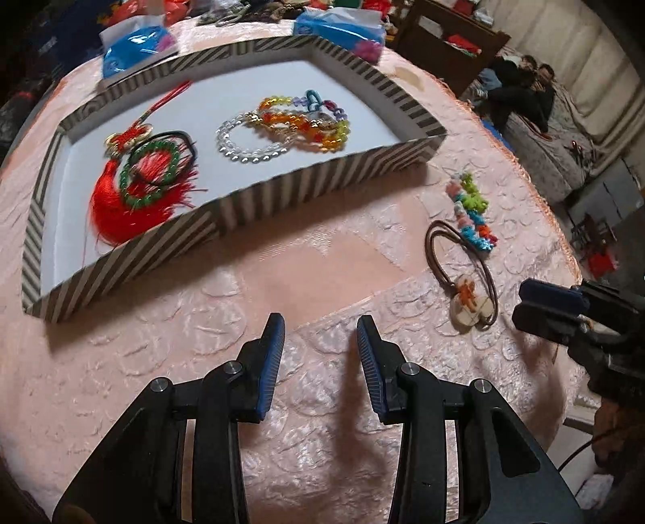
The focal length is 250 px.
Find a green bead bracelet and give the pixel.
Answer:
(150, 169)

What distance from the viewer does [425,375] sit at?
7.3 cm

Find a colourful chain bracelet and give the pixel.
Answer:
(471,213)

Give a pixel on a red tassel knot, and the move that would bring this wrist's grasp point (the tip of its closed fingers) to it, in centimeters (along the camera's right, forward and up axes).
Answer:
(117, 201), offset (-14.4, 0.0, 8.0)

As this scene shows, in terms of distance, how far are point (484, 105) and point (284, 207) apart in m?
2.397

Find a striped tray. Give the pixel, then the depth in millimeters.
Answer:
(331, 177), 140 millimeters

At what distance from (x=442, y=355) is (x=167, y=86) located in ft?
1.165

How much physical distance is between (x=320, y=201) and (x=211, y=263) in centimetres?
7.8

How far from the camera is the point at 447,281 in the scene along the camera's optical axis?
0.149 meters

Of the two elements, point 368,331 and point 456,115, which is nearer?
point 368,331

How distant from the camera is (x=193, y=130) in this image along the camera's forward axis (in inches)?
6.57

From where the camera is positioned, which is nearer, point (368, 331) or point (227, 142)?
point (368, 331)

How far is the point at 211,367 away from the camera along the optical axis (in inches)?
4.42

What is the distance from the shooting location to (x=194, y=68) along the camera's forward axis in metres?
0.186

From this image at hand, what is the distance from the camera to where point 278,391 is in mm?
114

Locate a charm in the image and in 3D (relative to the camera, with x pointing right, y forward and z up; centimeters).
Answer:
[463,282], at (9.8, 14.9, -1.2)

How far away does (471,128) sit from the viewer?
24.2 centimetres

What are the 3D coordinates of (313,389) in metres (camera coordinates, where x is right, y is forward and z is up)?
(-0.003, 0.117, -0.064)

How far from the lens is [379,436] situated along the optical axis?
0.110 m

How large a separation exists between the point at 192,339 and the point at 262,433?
0.201 feet

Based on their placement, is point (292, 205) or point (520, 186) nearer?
point (292, 205)

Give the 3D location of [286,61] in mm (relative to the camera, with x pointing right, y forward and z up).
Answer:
(-40, 231, 252)
